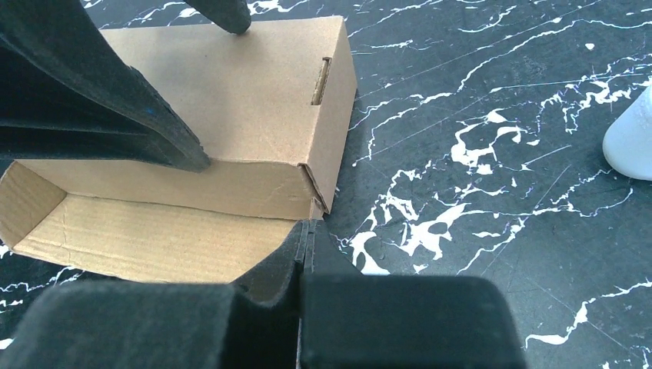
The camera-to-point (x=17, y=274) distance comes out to 0.21 metres.
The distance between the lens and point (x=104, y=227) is 0.20 metres.
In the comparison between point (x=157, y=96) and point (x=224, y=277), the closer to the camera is point (x=157, y=96).
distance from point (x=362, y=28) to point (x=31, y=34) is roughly 0.21 metres
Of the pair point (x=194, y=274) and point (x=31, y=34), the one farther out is point (x=194, y=274).
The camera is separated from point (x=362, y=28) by 0.24 metres.
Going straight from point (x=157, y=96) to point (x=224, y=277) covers 0.10 metres.
